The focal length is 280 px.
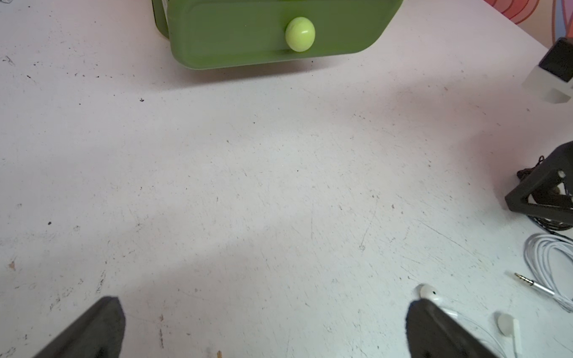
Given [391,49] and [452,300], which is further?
[391,49]

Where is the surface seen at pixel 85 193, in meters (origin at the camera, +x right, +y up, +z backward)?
(-0.158, -0.010, -0.216)

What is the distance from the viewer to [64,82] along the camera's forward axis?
0.850ft

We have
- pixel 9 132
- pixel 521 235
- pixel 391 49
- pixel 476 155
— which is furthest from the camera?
pixel 391 49

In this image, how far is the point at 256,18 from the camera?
0.651 feet

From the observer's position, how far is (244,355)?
19.4cm

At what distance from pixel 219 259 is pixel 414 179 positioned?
8.22 inches

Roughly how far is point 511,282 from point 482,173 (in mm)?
111

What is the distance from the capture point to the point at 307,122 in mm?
307

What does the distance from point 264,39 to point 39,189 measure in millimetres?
206

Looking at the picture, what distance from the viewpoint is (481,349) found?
3.06 inches

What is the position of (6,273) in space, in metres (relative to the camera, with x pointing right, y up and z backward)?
(-0.184, -0.057, -0.181)

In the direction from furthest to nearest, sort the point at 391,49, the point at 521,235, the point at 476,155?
the point at 391,49 → the point at 476,155 → the point at 521,235

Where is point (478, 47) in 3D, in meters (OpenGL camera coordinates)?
(0.323, 0.209, -0.478)

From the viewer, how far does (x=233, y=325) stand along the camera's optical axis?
0.200 meters

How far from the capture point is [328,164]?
0.935 ft

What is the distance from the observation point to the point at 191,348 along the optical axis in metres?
0.188

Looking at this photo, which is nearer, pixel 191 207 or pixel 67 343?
pixel 67 343

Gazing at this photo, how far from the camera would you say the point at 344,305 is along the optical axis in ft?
0.736

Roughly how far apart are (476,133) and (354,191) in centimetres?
20.2

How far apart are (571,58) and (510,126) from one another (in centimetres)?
15.7

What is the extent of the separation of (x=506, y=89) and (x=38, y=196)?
1.888 ft

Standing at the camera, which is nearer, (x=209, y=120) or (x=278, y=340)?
(x=278, y=340)
